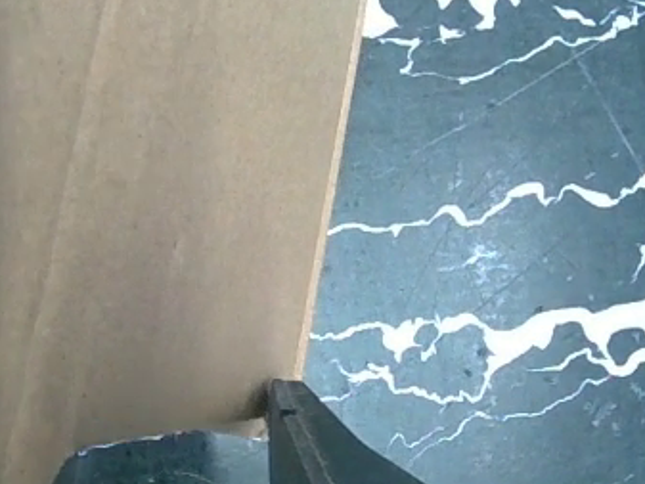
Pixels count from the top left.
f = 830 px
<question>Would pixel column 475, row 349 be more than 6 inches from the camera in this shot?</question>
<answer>yes</answer>
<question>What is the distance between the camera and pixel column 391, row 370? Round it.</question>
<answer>Approximately 22 centimeters.</answer>
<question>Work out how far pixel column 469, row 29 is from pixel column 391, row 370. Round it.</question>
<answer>It comes to 9 centimeters.</answer>
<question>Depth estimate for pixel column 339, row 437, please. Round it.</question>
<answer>It's 11 centimeters away.</answer>
